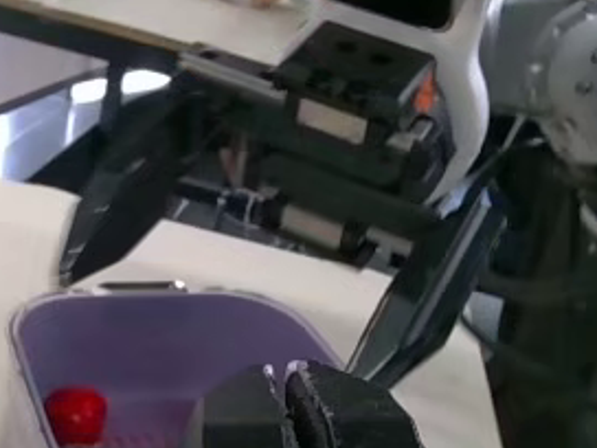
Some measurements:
camera depth of the spot at pixel (562, 119):
292mm
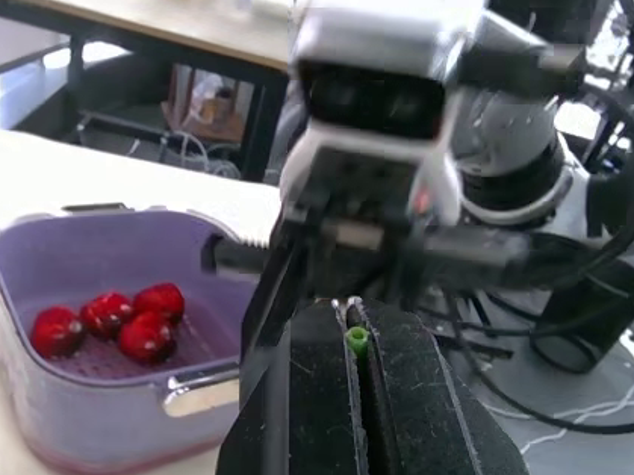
camera depth of the stem located at (357, 339):
78mm
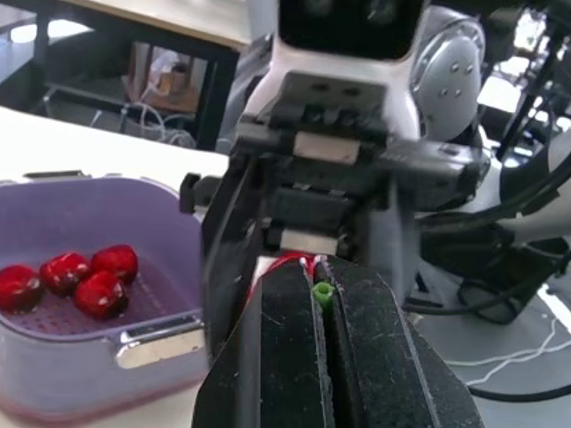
camera depth of the colander located at (51, 358):
246mm
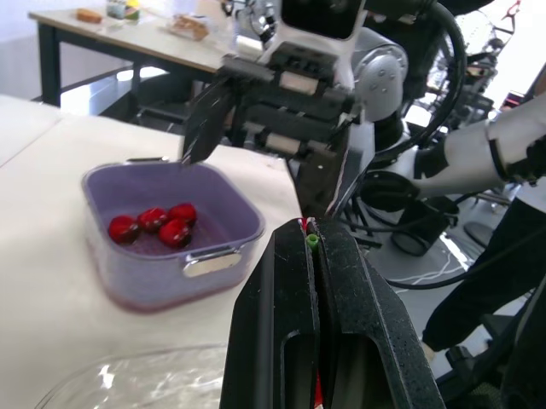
camera depth of the spot at pixel (320, 60):
169mm
